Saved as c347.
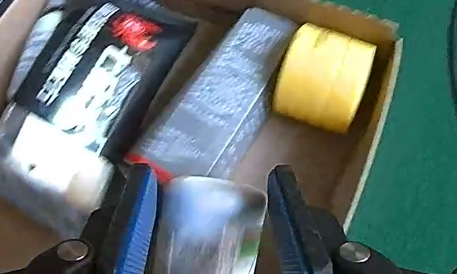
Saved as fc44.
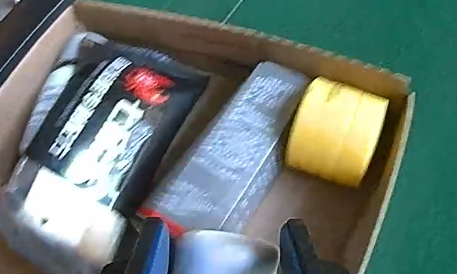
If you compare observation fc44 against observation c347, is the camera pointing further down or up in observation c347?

down

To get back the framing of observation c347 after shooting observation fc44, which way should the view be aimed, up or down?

down

